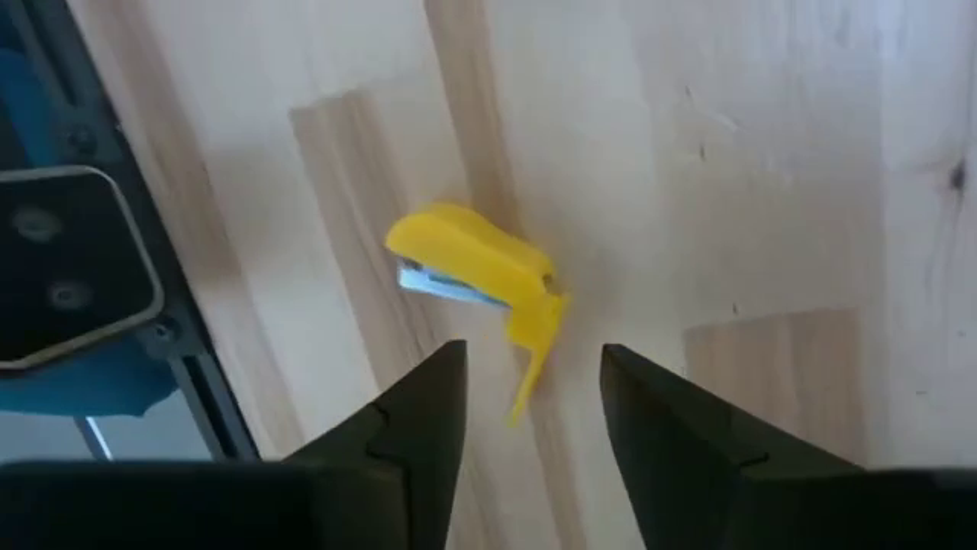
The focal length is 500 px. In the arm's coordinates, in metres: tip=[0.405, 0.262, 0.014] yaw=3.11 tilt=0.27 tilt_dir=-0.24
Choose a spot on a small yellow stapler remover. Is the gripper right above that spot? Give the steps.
Small yellow stapler remover: at (475, 275)
Going straight down, the gripper lands at: (545, 341)
Error right in the image ≈ -0.016 m
Error up in the image ≈ 0.017 m
Image right, in the arm's axes = (cos(yaw), sin(yaw)) = (cos(3.11), sin(3.11)) = (-1.000, 0.032)
Image up, in the arm's axes = (-sin(yaw), cos(yaw)) = (-0.032, -1.000)
Move = error right × image right + error up × image up = -0.016 × (-1.000, 0.032) + 0.017 × (-0.032, -1.000) = (0.015, -0.018) m
Target = tip + move = (0.405, 0.262) + (0.015, -0.018) = (0.420, 0.244) m
Distance to move = √(0.015² + (-0.018)²) = 0.023 m
Lined up (within 0.02 m)? 0.023 ≥ 0.02, so no
